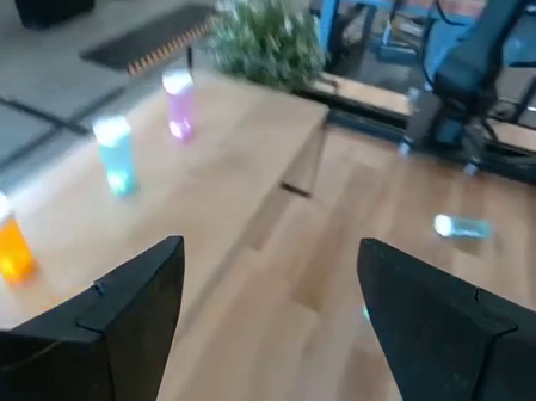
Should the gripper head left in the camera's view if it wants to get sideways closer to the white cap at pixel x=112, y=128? yes
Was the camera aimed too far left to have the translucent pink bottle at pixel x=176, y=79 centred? no
